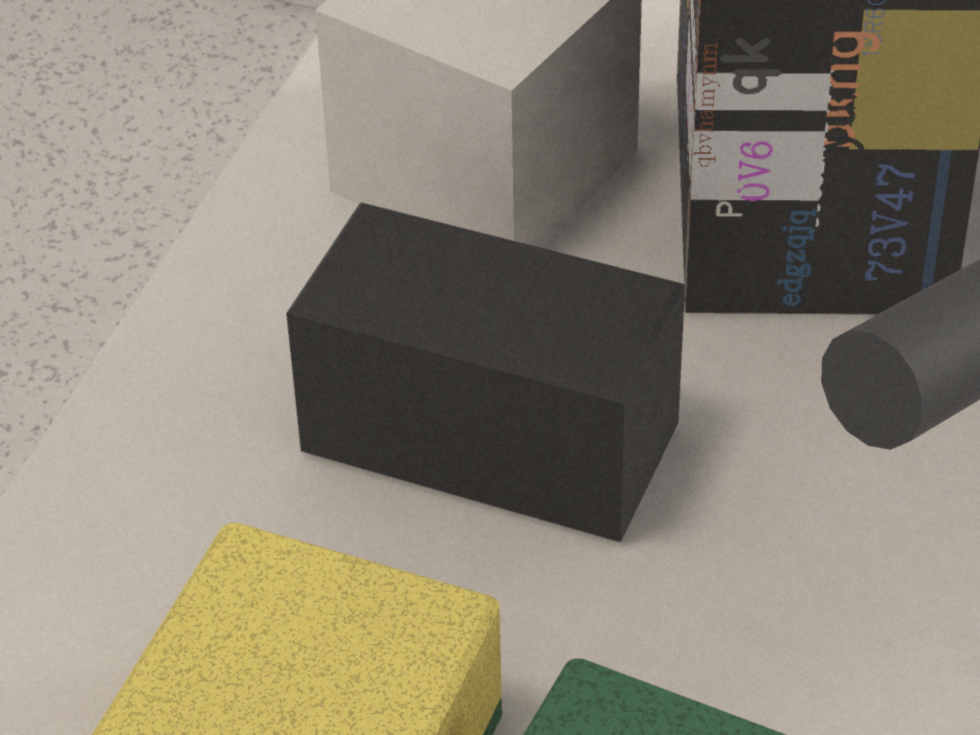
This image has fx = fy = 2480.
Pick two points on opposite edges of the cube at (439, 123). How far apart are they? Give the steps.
True size ≈ 8.6 cm
Endpoints: (324, 123), (637, 123)
Size in pixels = 637 - 324 = 313 px
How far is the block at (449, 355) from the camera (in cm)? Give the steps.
True size ≈ 9.9 cm
Endpoints: (288, 310), (678, 420)
Size in pixels = √((678 - 288)² + (420 - 310)²) = 405 px
Depth = focal length × true size / size in pixels = 2480 × 9.9 / 405 = 60.6 cm
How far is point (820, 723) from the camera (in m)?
0.541
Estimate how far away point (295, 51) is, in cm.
225.1
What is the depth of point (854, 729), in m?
0.540
